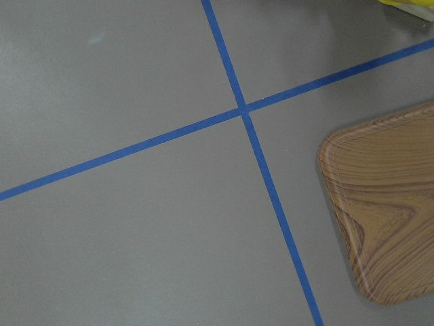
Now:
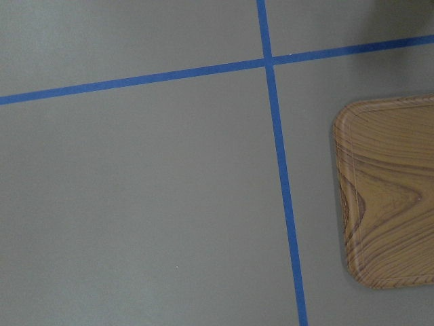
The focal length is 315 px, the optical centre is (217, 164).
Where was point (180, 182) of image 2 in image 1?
[183, 242]
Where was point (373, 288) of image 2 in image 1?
[386, 305]
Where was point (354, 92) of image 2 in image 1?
[331, 123]
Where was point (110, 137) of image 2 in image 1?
[107, 213]
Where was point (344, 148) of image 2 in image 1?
[333, 180]
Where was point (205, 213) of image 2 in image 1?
[213, 267]
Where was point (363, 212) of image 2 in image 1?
[362, 237]
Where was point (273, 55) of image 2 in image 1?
[247, 102]
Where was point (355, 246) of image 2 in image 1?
[362, 270]
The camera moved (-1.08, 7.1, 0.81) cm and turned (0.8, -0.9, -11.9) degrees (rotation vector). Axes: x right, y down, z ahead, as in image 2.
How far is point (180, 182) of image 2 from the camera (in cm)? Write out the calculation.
In image 1: (183, 242)
Lens distortion: small
With the camera's turn undone = (183, 242) rotated by (-0.8, 0.9, 11.9) degrees = (172, 238)
Disparity in y = 238 - 182 = 56 px
Pixels from centre = 238 - 164 = 74 px
Depth = (focal length × move down - pixels from centre × move ahead) / disparity = (315 × 7.1 - 74 × 0.81) / 56 = (2236.5 - 59.94) / 56 = 2176.56 / 56 = 38.9 cm
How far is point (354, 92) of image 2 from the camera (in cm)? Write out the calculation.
In image 1: (331, 123)
Lens distortion: small
With the camera's turn undone = (331, 123) rotated by (-0.8, 0.9, 11.9) degrees = (342, 152)
Disparity in y = 152 - 92 = 60 px
Pixels from centre = 152 - 164 = -12 px
Depth = (focal length × move down - pixels from centre × move ahead) / disparity = (315 × 7.1 - (-12) × 0.81) / 60 = (2236.5 - (-9.72)) / 60 = 2246.22 / 60 = 37.4 cm
